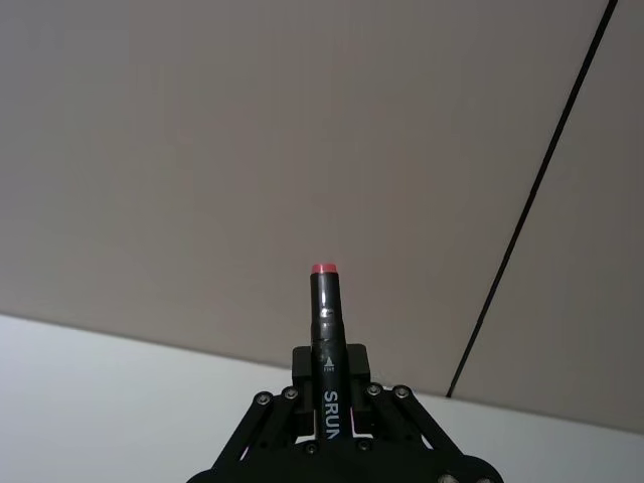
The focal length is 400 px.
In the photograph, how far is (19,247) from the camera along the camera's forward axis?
0.341 m

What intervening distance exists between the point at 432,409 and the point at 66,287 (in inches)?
13.74

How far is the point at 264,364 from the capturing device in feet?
1.225

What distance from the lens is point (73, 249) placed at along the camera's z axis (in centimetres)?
33.1

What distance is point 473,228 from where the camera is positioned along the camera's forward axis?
0.836 ft

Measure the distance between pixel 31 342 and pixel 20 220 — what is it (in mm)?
129

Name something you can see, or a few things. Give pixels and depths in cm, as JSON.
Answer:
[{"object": "marker", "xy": [326, 302], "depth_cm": 15.9}]

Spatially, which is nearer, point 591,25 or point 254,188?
point 591,25

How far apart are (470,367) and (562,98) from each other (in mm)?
219

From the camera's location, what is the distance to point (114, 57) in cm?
23.3

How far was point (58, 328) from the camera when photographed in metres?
0.390

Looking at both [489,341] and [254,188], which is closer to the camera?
[254,188]

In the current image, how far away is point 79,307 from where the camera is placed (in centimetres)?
37.2

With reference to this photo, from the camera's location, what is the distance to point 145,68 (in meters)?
0.234

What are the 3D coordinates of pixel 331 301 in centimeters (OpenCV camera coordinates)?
(0.4, 2.4, 15.9)

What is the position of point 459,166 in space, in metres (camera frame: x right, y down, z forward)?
(0.082, -0.045, 0.234)

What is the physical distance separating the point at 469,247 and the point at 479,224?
0.018 meters
